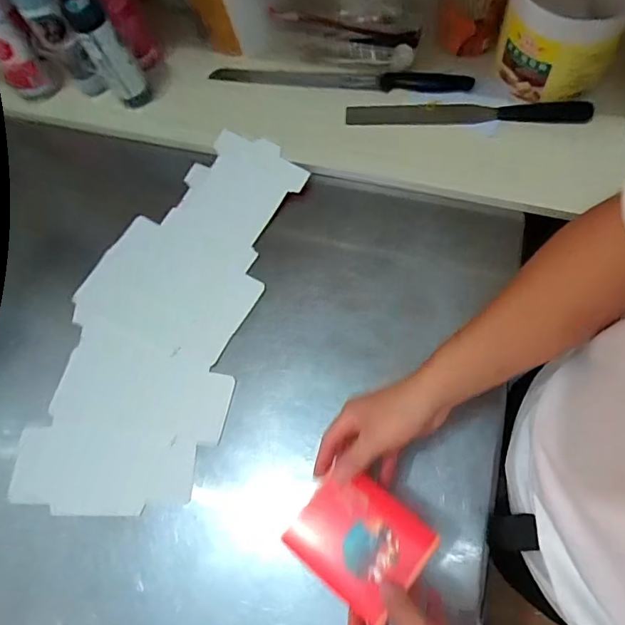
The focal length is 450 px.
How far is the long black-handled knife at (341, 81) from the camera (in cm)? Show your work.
Edges: (209, 78), (475, 83)
Actual size parallel to the image plane ≈ 36.7 cm
Size in the image = √((475 − 209)² + (83 − 78)²) = 266 px
Distance from the camera = focal length × actual size ÷ size in the image = 450 × 36.7 ÷ 266 = 62.1 cm
